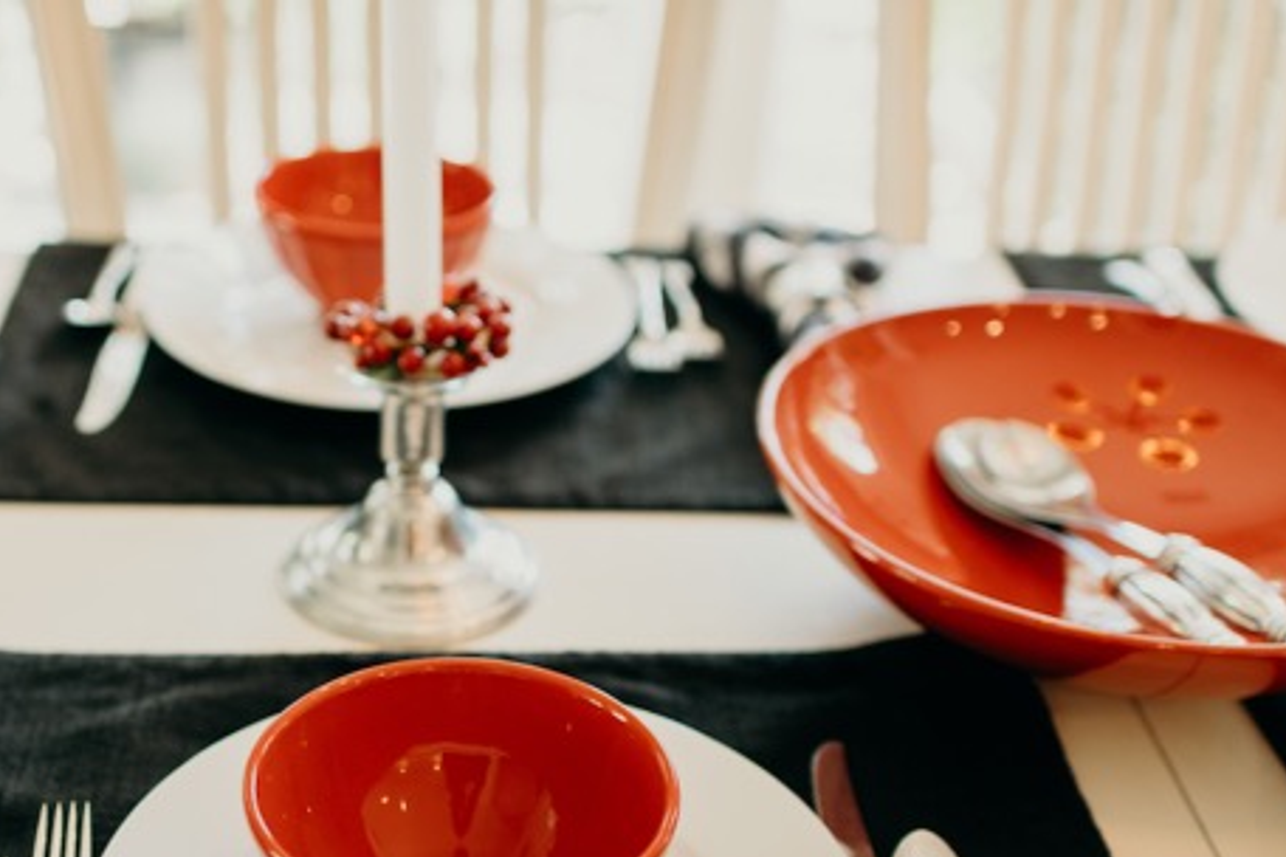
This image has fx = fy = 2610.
Can you tell how far the red bowl located at column 461, row 827 is from the camera? Answer in centimetres. 94.0 centimetres.
Can you tell how far pixel column 1225, row 669 is from the camera? Answer in centimetres. 98.3 centimetres.
Can you tell how far pixel column 1188, row 444 is from the camera? Answer in centimetres. 121.0 centimetres.
Can you tell how far pixel column 1208, row 387 is from the camera? Answer in centimetres. 122.6 centimetres.
Can you tell how far pixel column 162, row 537 is from the camera? Answer in centimetres. 119.9 centimetres.
Q: distance between pixel column 1225, row 669 and the red bowl located at column 461, row 827? Answer in centimetres. 29.7 centimetres.
